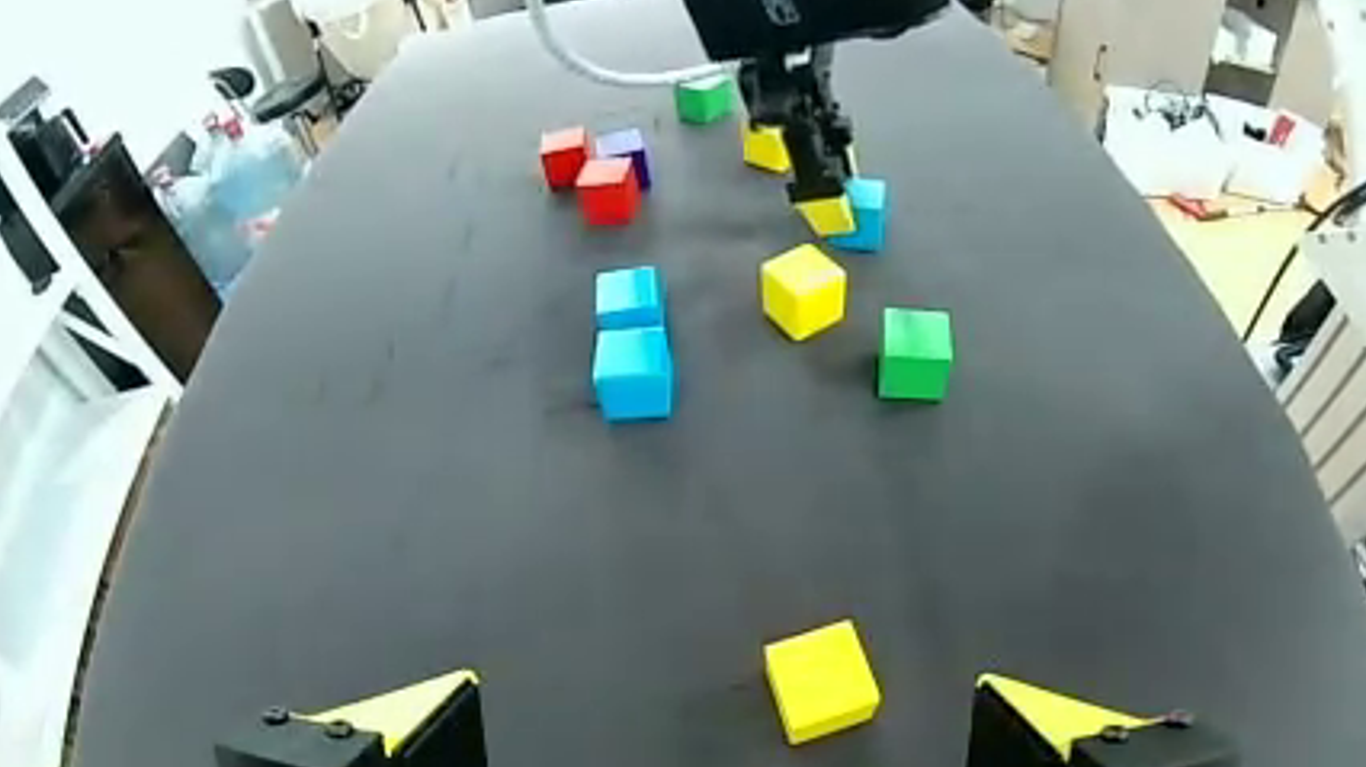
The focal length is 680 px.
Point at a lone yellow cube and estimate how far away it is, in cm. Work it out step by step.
Location: (822, 678)
Edge pixels: (774, 698), (872, 665)
Apparent size = √((872 − 774)² + (698 − 665)²) = 103 px
Physical size ≈ 3.3 cm
Depth = focal length × physical size / apparent size = 680 × 3.3 / 103 = 21.8 cm
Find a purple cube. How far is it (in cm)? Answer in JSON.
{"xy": [620, 149], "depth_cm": 40.2}
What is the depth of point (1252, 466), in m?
0.262
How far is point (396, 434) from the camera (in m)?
0.317
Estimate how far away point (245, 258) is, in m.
1.702
